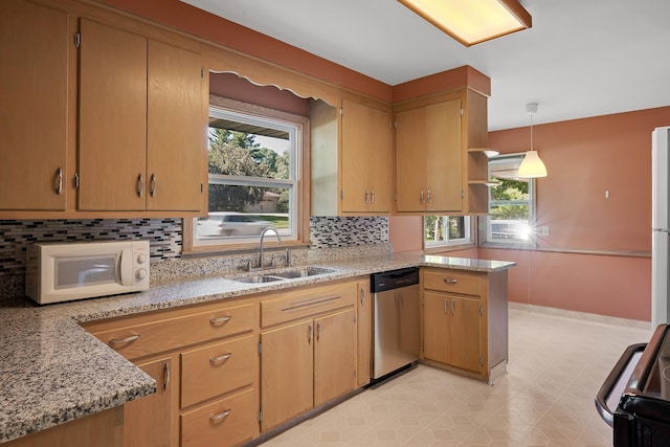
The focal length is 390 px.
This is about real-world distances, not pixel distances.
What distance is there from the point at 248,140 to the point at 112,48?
4.04 ft

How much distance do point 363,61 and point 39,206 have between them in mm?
2447

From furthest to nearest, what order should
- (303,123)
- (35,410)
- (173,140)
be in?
(303,123), (173,140), (35,410)

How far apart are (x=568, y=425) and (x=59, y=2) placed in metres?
3.65

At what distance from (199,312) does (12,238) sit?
1009 millimetres

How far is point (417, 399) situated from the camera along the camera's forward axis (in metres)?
2.83

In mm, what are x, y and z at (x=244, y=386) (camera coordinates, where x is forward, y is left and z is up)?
(2172, 501, -903)

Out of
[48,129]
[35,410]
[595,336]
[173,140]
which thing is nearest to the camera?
[35,410]

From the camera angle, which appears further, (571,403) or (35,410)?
(571,403)

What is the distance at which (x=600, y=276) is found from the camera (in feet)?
15.5

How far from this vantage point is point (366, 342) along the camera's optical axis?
2.98 meters

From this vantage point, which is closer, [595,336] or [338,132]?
[338,132]

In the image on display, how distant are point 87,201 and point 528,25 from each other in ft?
8.75

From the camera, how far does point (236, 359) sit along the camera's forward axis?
213cm

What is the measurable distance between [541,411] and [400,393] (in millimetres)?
946

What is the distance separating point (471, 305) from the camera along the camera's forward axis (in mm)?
3133

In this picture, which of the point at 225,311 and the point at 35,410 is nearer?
the point at 35,410

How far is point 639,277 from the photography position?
448 cm

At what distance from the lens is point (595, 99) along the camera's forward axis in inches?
163

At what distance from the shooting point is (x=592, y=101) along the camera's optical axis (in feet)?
13.7

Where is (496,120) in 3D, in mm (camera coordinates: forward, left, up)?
(5074, -2089, 1325)

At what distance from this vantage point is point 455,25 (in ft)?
7.88

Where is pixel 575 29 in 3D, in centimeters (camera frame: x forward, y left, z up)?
(262, -160, 129)
